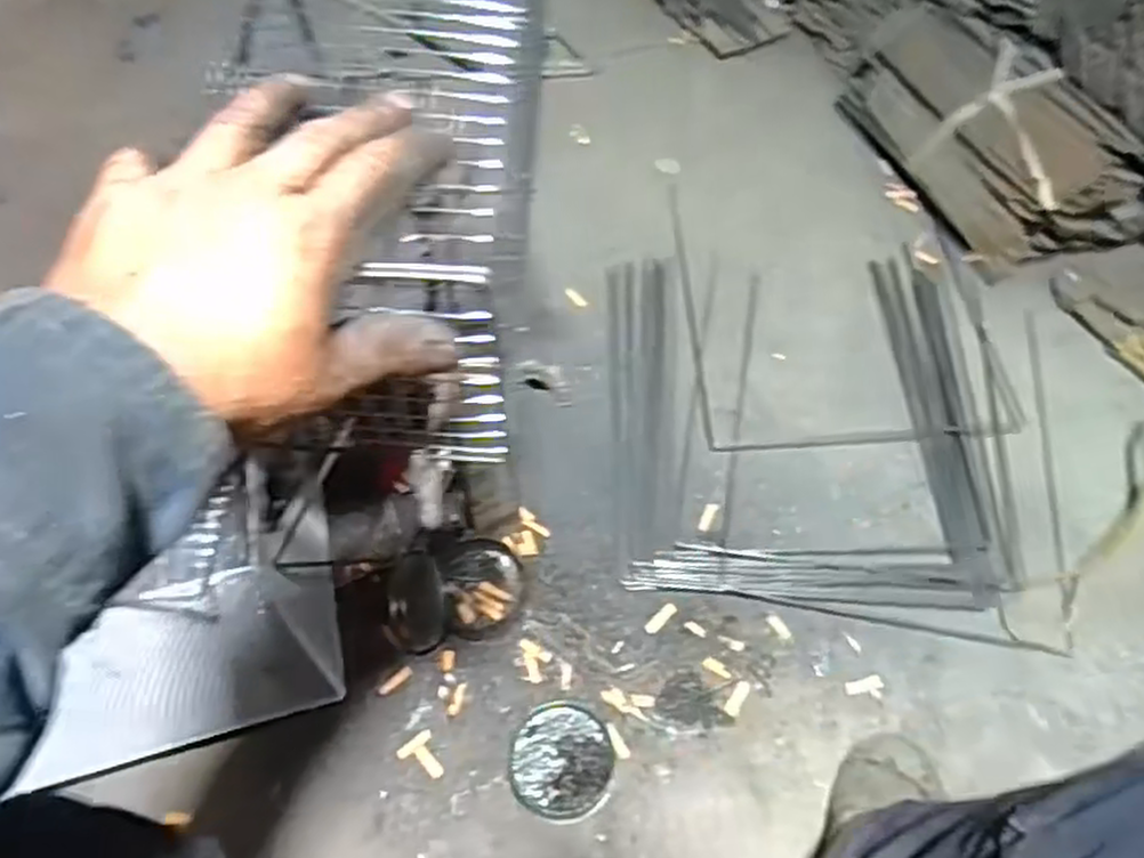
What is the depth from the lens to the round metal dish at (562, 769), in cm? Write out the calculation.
Edges: (561, 701), (561, 822)
Real span across the line of sight ≈ 11.2 cm
Span in pixels = 822 - 701 = 121 px
Focal length ≈ 840 px
Distance = focal length * real span / span in pixels = 840 * 11.2 / 121 = 77.8 cm
